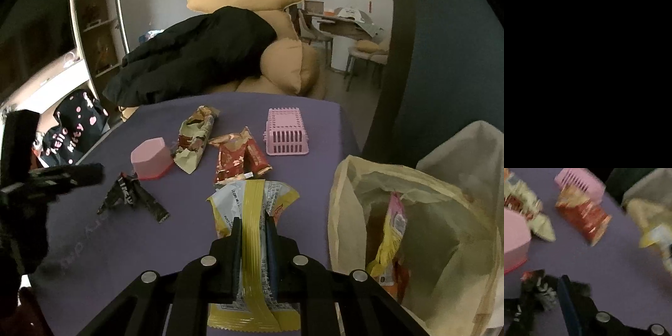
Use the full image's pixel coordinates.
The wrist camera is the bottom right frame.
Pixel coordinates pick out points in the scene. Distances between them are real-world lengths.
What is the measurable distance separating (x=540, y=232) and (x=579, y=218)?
0.209 feet

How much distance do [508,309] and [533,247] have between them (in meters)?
0.08

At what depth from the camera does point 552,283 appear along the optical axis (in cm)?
16.2

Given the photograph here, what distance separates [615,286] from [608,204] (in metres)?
0.18

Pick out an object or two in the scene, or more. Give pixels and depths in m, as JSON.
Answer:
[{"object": "crumpled red-and-cream snack wrapper", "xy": [518, 197], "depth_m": 0.216}, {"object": "slatted pink plastic basket", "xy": [580, 184], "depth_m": 0.304}, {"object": "glossy red foil packet", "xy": [584, 215], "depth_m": 0.254}, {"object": "twisted black foil wrapper", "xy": [525, 318], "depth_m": 0.130}]

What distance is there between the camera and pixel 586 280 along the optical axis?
21.7 cm

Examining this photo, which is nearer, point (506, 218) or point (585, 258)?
point (506, 218)

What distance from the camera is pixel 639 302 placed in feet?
0.78

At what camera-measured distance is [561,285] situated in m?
0.11

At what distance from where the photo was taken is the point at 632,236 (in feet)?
1.07

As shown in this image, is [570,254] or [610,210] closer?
[570,254]

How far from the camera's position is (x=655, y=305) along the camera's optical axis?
0.25m

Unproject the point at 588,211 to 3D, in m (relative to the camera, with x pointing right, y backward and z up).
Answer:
(0.002, -0.262, 0.056)

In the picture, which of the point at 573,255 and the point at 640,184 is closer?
the point at 573,255

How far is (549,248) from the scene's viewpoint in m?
0.22

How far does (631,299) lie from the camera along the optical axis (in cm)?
23.2

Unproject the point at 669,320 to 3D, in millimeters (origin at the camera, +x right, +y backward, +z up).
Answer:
(126, -247, -96)

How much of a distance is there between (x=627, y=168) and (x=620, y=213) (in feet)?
0.74
